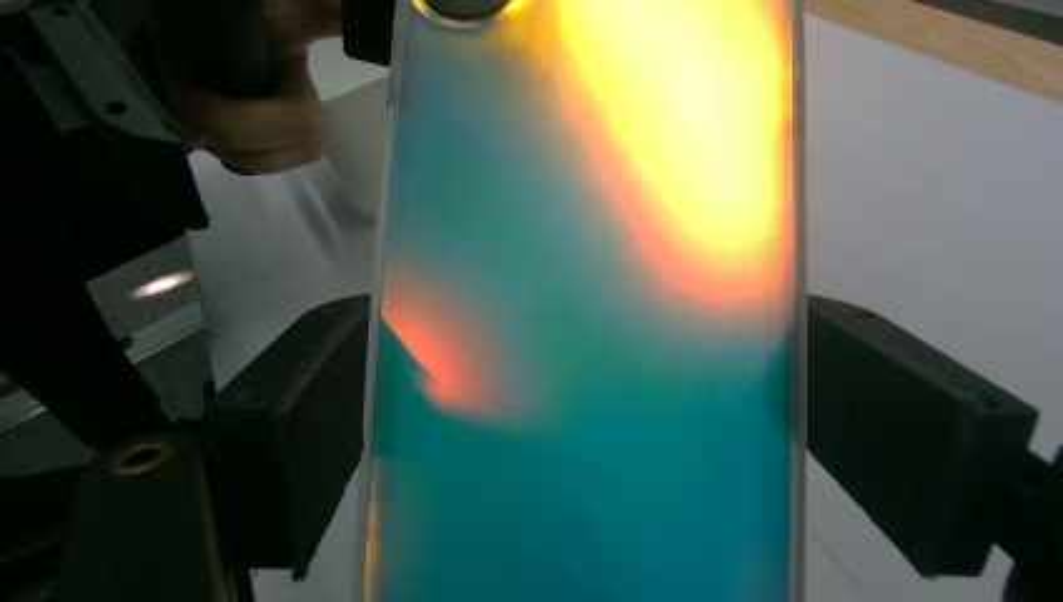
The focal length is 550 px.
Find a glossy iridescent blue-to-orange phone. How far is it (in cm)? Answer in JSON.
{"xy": [585, 457], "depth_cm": 8.1}
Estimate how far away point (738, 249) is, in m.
0.084
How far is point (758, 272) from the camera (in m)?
0.083
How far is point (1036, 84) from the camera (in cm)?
36.5
